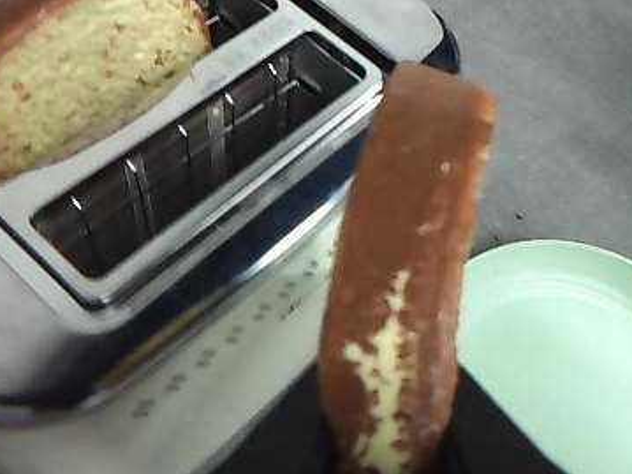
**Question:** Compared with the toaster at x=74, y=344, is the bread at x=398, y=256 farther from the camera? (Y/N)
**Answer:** N.

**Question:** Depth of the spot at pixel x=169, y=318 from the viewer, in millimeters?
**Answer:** Approx. 275 millimeters.

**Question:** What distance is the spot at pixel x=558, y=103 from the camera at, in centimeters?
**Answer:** Approx. 58.0 centimeters.

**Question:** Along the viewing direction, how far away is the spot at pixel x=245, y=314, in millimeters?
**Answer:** Approx. 303 millimeters.

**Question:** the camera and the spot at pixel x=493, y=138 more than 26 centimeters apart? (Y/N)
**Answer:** Y.

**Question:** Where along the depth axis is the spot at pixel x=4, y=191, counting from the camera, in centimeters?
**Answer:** Approx. 29.4 centimeters.

